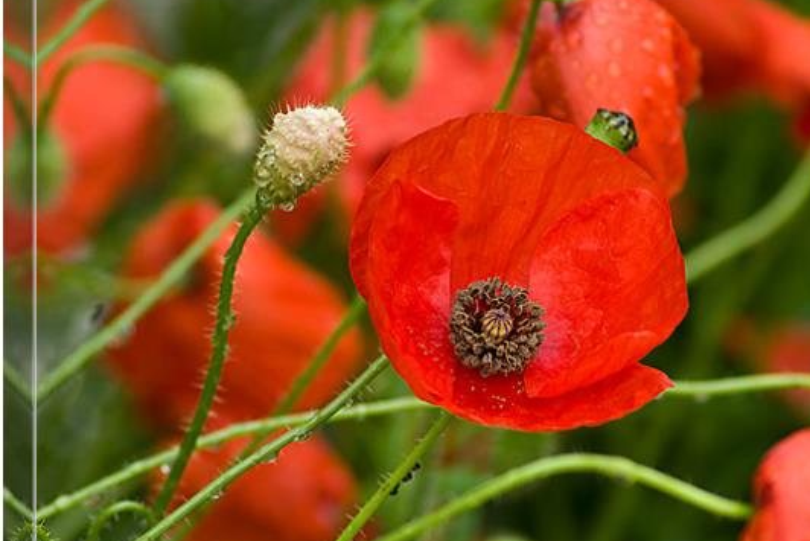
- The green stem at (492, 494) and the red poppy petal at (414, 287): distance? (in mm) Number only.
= 61
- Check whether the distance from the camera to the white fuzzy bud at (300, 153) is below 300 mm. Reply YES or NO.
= NO
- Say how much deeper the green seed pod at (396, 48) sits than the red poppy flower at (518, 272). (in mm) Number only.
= 100
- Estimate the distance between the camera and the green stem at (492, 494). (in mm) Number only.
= 576
